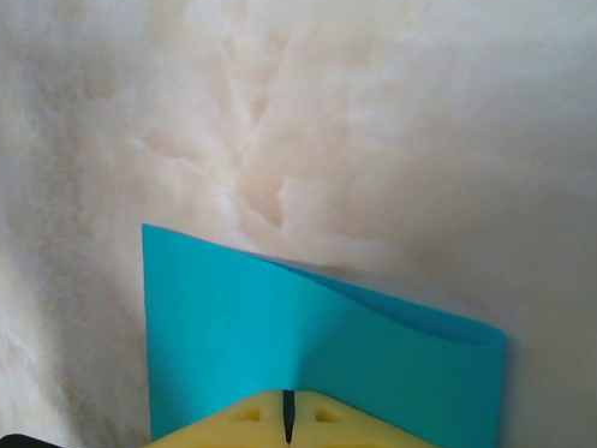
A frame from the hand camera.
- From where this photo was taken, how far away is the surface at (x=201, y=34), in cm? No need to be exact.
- approximately 10 centimetres
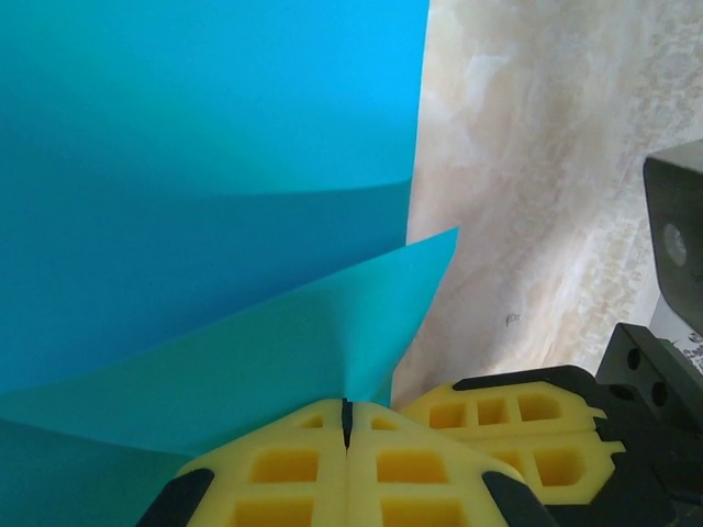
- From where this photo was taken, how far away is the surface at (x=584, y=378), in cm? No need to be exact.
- approximately 12 centimetres
